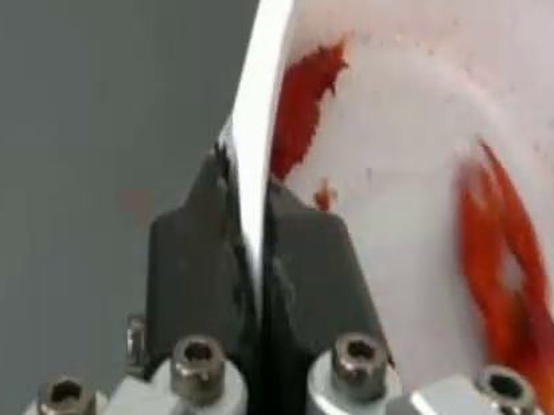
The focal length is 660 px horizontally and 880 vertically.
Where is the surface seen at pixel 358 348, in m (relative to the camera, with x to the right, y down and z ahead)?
(0.011, 0.015, 0.095)

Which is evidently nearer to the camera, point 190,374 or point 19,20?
point 190,374

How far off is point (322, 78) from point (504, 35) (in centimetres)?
6.2

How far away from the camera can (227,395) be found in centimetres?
9.1

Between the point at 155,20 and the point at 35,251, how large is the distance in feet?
0.350

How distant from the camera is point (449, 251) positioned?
0.680 ft

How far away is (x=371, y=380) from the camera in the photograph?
3.59 inches

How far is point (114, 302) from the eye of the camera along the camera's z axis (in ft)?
0.842

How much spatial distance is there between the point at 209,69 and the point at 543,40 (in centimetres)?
14.7

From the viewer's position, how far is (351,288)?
0.107m

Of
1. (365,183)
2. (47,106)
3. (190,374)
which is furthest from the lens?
(47,106)

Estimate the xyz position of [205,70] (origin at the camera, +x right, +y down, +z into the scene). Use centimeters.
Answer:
(-3.5, -4.9, 30.7)

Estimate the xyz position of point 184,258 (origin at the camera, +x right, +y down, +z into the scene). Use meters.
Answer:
(-0.016, 0.006, 0.111)

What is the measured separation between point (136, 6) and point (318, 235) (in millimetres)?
228

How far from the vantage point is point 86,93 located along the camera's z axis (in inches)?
11.50

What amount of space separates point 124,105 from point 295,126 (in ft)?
0.431

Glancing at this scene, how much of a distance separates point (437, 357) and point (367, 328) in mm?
108

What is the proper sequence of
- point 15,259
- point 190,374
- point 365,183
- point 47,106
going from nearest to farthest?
point 190,374
point 365,183
point 15,259
point 47,106

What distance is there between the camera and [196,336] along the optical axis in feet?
0.308

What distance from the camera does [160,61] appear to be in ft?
1.002

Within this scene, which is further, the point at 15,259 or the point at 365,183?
the point at 15,259

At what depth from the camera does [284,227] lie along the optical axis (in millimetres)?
116

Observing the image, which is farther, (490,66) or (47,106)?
(47,106)
